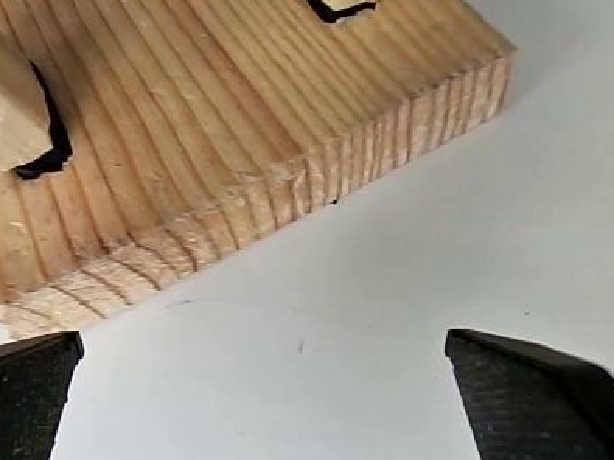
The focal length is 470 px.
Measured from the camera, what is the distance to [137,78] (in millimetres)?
164

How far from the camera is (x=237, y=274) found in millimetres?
153

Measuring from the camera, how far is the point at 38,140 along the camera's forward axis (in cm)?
14.0

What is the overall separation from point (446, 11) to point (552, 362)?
0.133 meters

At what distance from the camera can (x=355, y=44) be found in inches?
6.61

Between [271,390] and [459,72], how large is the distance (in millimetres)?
112

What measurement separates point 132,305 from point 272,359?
0.050 meters

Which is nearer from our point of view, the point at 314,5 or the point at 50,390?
the point at 50,390

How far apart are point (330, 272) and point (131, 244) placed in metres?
0.063

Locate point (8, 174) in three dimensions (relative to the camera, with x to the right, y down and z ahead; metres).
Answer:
(-0.094, -0.018, 0.145)

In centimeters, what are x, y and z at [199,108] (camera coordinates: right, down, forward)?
(-3.5, -3.8, 15.7)

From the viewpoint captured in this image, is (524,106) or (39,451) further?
(524,106)

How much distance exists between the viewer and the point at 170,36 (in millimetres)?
173

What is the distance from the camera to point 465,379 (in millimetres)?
95

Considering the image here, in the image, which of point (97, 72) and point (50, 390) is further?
point (97, 72)

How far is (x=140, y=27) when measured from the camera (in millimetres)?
176

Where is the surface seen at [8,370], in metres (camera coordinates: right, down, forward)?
(-0.046, 0.021, 0.066)

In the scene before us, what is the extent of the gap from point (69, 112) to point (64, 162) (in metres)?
0.020

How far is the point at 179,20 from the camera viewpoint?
17.6cm

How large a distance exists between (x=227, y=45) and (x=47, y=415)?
0.437 ft

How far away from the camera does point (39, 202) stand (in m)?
0.139
